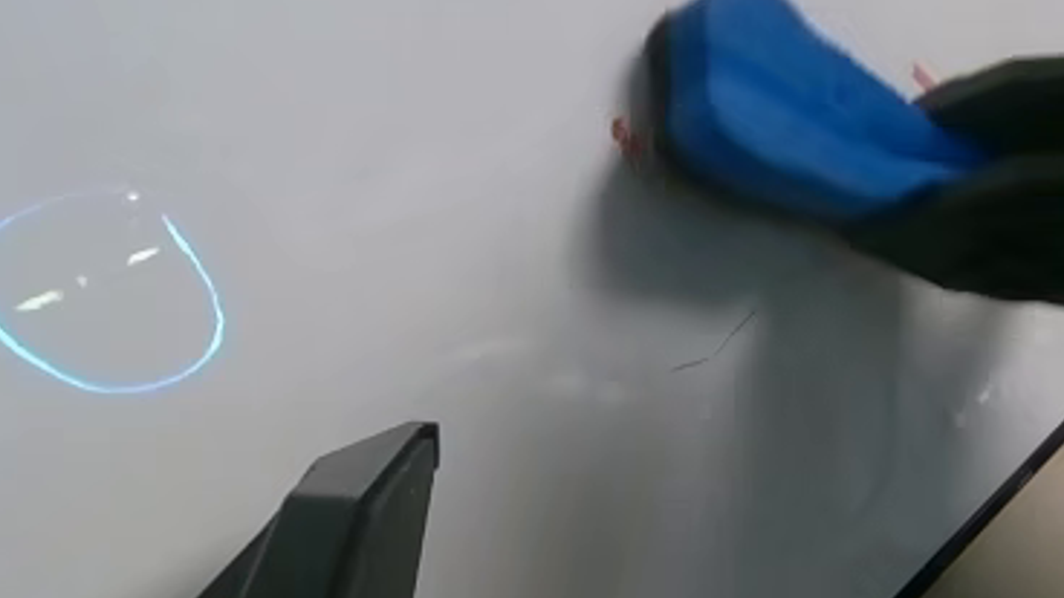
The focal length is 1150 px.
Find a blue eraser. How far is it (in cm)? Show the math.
Location: (770, 117)
Edge pixels: (660, 26), (889, 207)
Apparent size = √((889 − 660)² + (207 − 26)²) = 292 px
True size ≈ 4.6 cm
Depth = focal length × true size ÷ apparent size = 1150 × 4.6 ÷ 292 = 18.1 cm
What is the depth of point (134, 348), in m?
0.13
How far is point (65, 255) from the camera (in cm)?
12.1
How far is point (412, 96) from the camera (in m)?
0.15
